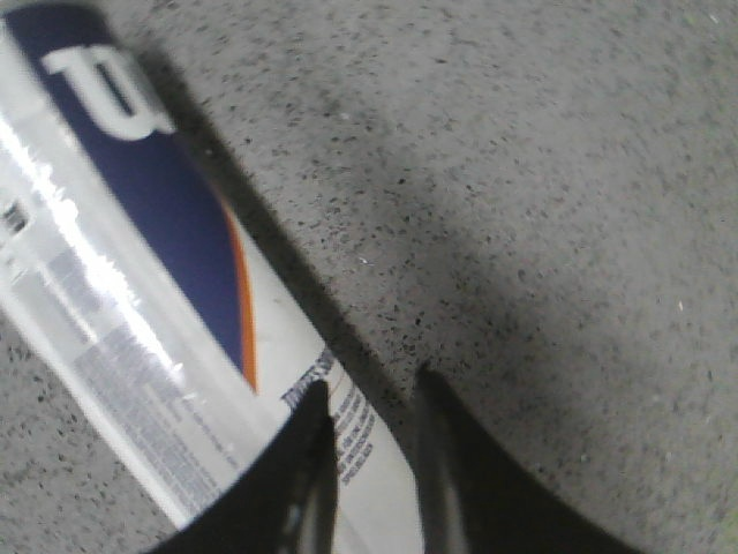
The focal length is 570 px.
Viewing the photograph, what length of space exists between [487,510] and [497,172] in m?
0.195

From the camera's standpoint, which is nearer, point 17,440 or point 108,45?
point 108,45

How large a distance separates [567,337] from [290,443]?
0.634ft

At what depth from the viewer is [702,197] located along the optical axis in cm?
26.0

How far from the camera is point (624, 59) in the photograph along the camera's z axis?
0.829 feet

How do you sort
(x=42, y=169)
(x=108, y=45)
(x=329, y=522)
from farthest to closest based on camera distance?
1. (x=108, y=45)
2. (x=42, y=169)
3. (x=329, y=522)

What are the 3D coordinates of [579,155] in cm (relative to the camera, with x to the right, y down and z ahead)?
(9.4, -4.8, 25.1)

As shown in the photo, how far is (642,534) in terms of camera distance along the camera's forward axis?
26.0 cm

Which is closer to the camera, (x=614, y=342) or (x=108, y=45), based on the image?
(x=108, y=45)

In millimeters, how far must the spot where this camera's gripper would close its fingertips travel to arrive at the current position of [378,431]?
90

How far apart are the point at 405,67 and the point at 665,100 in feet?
0.392

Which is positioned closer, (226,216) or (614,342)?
(226,216)

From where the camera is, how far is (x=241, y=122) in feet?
0.752

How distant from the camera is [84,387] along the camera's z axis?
16.8cm

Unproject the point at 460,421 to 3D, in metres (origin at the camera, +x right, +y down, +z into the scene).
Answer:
(0.016, 0.026, 0.093)

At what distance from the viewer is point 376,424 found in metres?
0.203

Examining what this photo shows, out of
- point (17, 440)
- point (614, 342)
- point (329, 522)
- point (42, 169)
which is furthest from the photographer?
point (614, 342)

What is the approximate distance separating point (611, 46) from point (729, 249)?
10.7cm

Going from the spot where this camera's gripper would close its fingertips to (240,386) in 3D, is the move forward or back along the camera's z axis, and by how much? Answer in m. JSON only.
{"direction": "forward", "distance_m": 0.049}

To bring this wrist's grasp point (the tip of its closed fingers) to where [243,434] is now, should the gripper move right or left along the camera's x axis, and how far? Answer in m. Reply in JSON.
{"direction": "left", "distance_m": 0.038}

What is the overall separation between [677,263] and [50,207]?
25.0 cm

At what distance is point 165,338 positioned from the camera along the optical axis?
16.1 cm

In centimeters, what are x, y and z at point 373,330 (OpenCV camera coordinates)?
(0.3, 2.8, 24.0)

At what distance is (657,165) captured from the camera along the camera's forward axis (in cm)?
25.6

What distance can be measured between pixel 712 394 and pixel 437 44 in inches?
7.89

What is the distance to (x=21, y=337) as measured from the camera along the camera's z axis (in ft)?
0.722

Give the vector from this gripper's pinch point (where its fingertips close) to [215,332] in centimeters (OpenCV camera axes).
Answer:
(-4.7, -1.2, 4.8)
